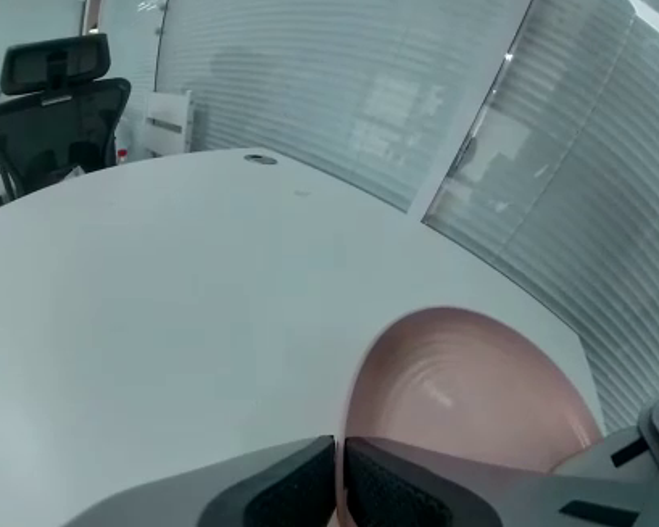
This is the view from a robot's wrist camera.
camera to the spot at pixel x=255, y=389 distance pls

It's 121 mm away.

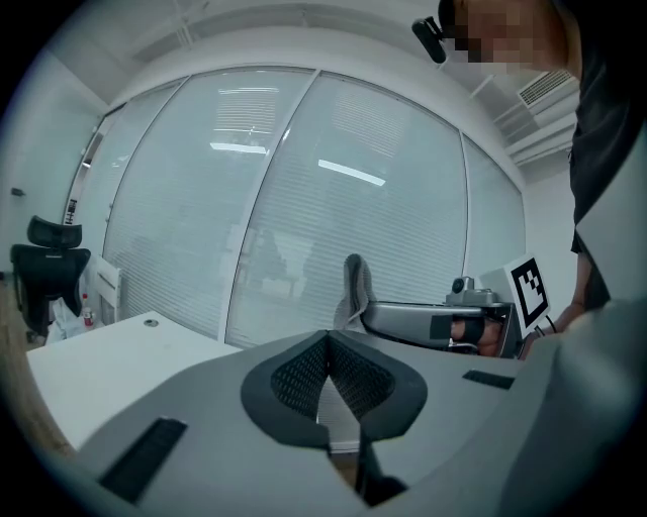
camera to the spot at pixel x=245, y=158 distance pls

It's 546 mm away.

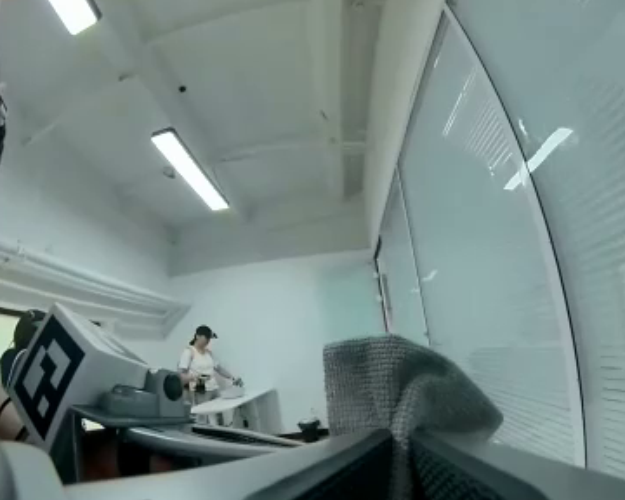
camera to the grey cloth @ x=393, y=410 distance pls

It's 96 mm away.

